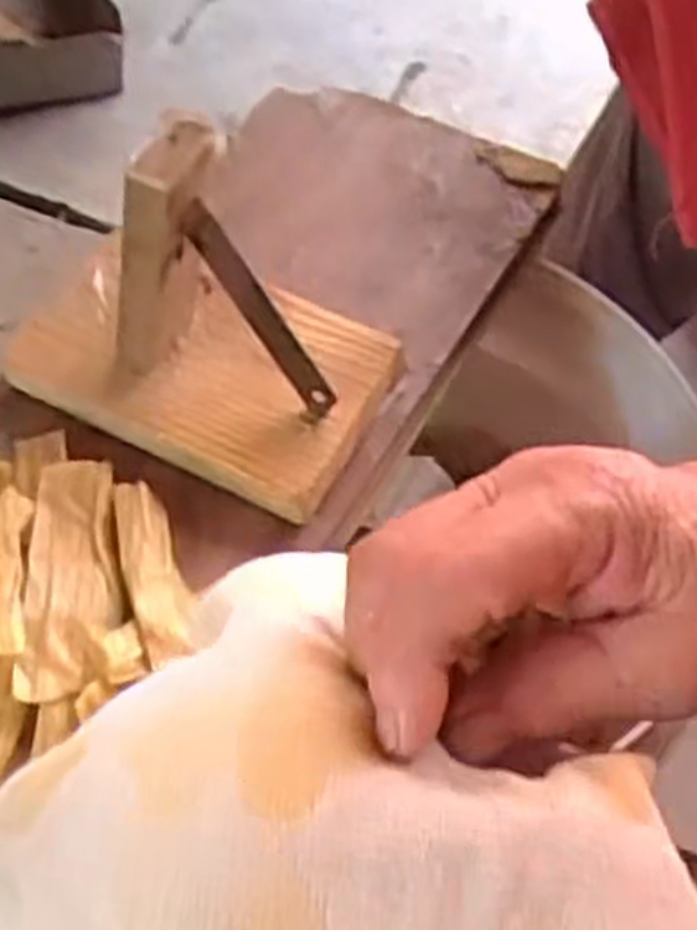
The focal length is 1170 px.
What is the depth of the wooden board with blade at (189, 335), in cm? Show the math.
Endpoints: (26, 321), (321, 505)
Actual size ≈ 13.0 cm
Apparent size = √((321 - 26)² + (505 - 321)²) = 348 px
Distance = focal length × actual size / apparent size = 1170 × 13.0 / 348 = 43.7 cm
